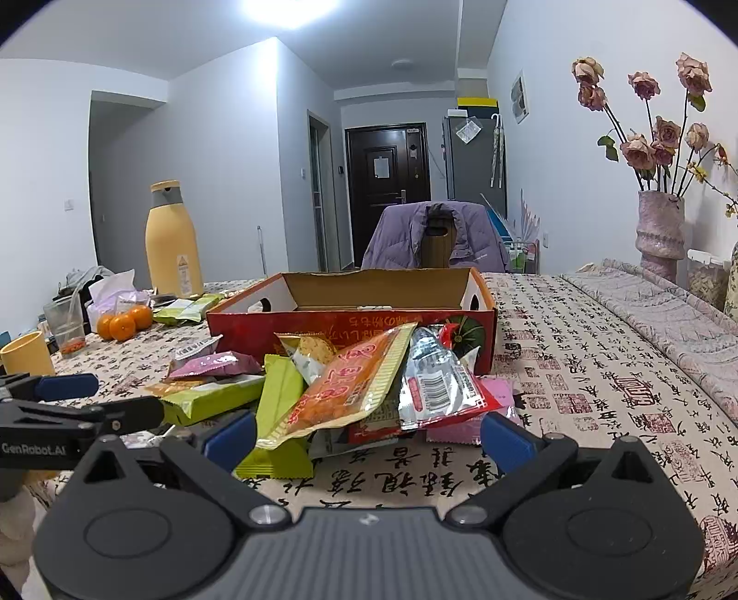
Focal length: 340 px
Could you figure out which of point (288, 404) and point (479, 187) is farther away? point (479, 187)
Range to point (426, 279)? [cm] 53.7
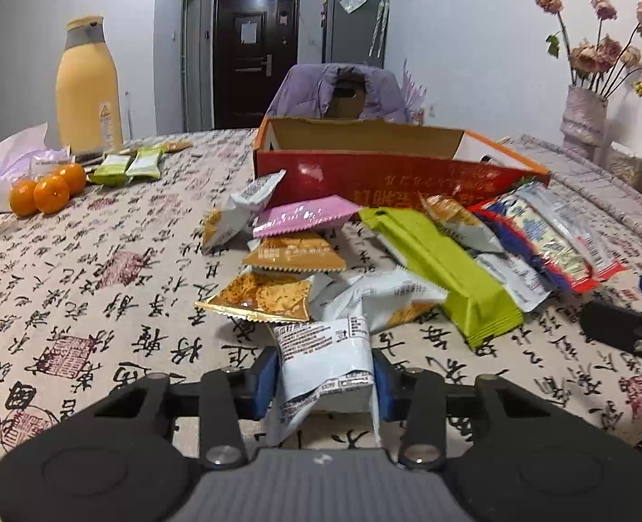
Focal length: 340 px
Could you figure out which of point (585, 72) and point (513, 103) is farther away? point (513, 103)
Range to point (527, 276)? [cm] 23.4
